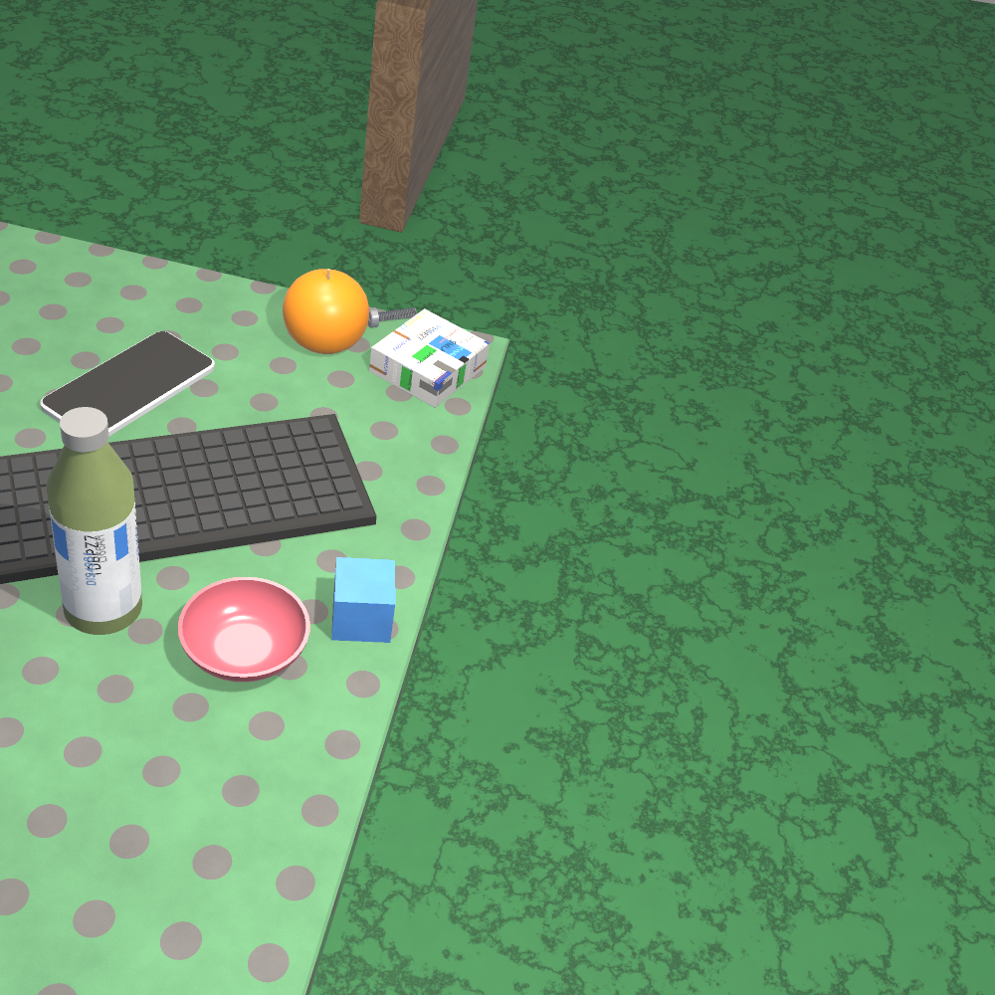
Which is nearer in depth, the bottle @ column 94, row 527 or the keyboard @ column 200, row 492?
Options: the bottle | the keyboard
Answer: the bottle
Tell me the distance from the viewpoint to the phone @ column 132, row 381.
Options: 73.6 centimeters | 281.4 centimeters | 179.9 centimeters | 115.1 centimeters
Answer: 115.1 centimeters
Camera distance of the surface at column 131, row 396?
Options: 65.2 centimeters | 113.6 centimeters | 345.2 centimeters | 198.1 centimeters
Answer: 113.6 centimeters
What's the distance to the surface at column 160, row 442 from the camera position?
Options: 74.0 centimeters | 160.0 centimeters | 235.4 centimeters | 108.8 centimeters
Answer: 108.8 centimeters
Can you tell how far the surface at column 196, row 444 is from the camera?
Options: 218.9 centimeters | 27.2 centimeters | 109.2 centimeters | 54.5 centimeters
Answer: 109.2 centimeters
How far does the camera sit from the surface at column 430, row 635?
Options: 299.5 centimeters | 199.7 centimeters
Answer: 199.7 centimeters
